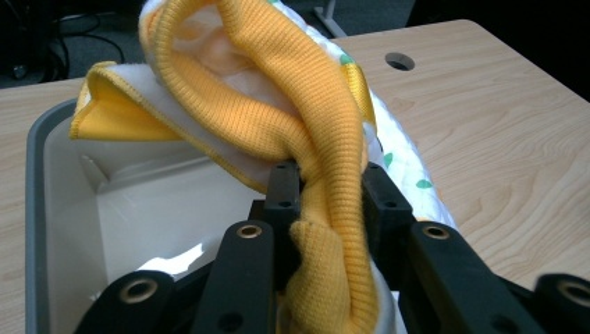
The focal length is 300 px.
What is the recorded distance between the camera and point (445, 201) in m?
0.33

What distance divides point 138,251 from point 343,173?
233 millimetres

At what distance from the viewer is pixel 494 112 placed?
17.13 inches

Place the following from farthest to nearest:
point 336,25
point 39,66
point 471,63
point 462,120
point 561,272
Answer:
point 336,25
point 39,66
point 471,63
point 462,120
point 561,272

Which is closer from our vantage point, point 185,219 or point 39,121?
point 39,121

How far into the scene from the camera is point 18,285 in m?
0.23

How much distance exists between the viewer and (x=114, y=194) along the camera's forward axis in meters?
0.28

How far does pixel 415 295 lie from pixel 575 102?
0.59m

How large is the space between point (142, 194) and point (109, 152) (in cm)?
4.7

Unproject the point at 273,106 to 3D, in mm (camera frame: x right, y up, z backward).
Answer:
(-8, 22, -111)

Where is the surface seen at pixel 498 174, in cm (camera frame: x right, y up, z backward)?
(24.7, -0.9, -36.4)

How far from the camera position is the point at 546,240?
1.037 ft

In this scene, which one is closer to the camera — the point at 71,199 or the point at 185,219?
the point at 71,199

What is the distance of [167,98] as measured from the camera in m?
0.11

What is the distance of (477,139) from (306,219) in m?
0.40

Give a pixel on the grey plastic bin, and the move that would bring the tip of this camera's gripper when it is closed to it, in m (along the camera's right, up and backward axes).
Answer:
(42,181), offset (-0.175, -0.002, -0.083)

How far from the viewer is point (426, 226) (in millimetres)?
74

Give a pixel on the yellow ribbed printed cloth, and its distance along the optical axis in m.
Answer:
[306,125], 0.098 m

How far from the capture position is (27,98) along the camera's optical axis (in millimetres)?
333
